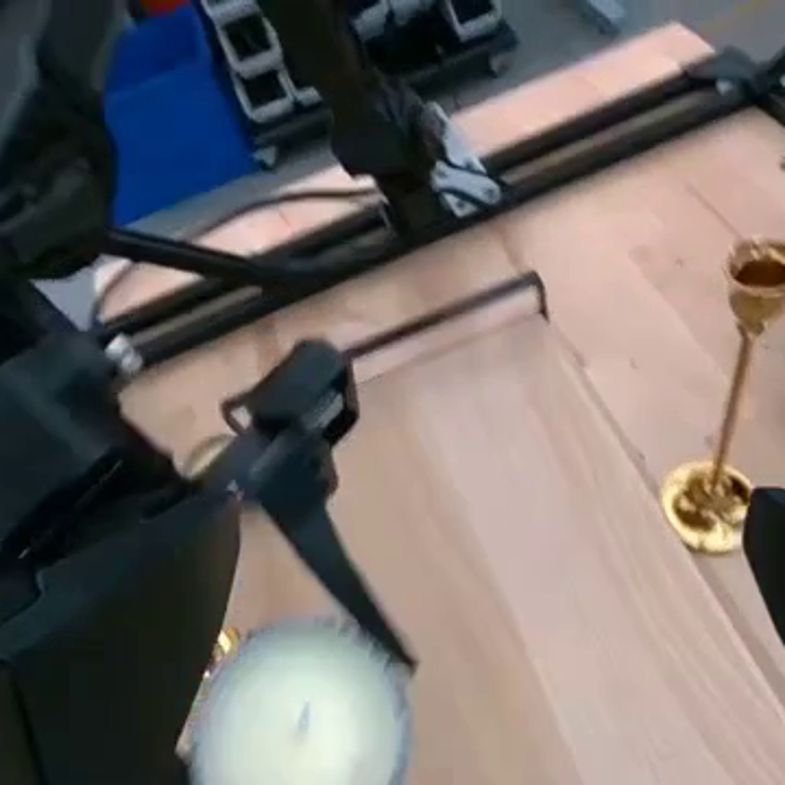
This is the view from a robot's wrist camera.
Range to the big white candle located at (304, 707)? No need to be exact.
Answer:
About 198 mm.
Teleop question: on the wrist feed, do I drive up or down to aim at the big white candle located at (304, 707)?
Answer:
Down, in its own frame.
Does the TCP fall short of the gold candle stick holder located at (707, 489) after 800 mm along its heading?
Answer:
no
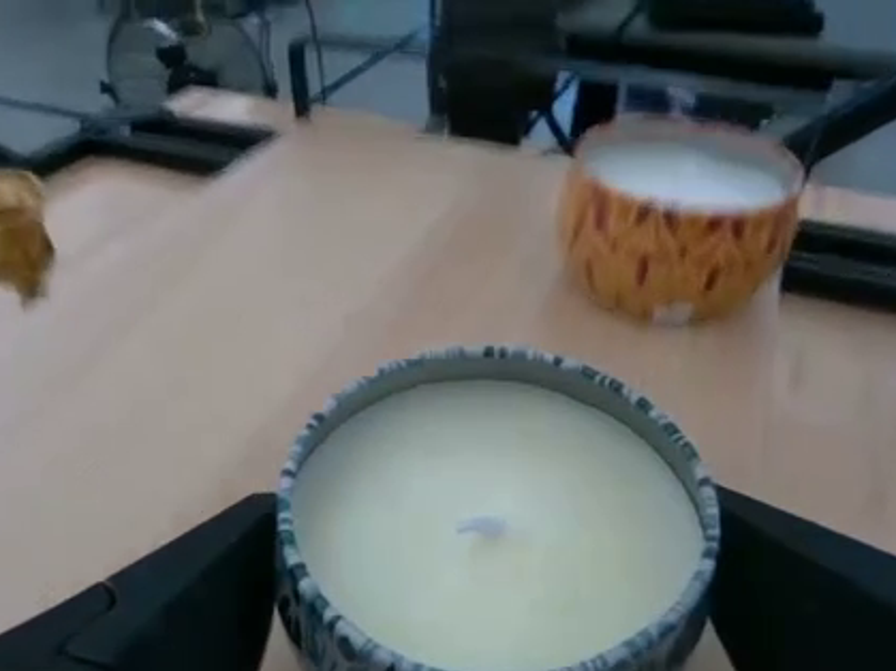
Range to the small orange-patterned bowl located at (681, 193)? No need to be exact.
Answer:
About 183 mm.
Teleop question: on the wrist feed, do I drive up or down to aim at the small orange-patterned bowl located at (681, 193)?
Answer:
Up, in its own frame.
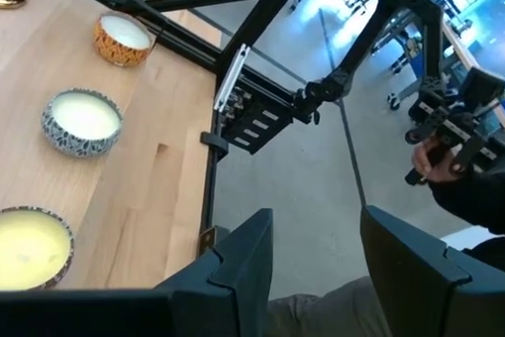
Range to the round white candle located at (85, 115)? No need to be exact.
Answer:
About 293 mm.
Teleop question: on the wrist feed, do I drive up or down to aim at the patterned candle jar located at (122, 38)?
Answer:
Up, in its own frame.
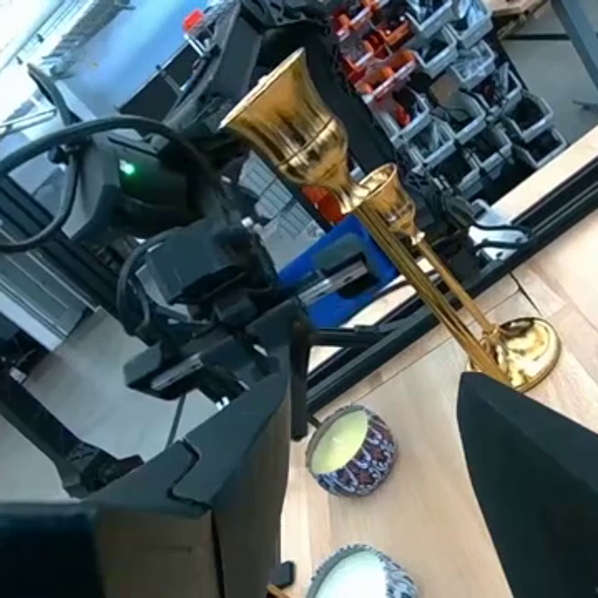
Range to the yellow candle located at (339, 446)? No need to be exact.
Answer:
About 370 mm.
Teleop question: on the wrist feed, do I drive up or down to aim at the yellow candle located at (339, 446)?
Answer:
Down, in its own frame.
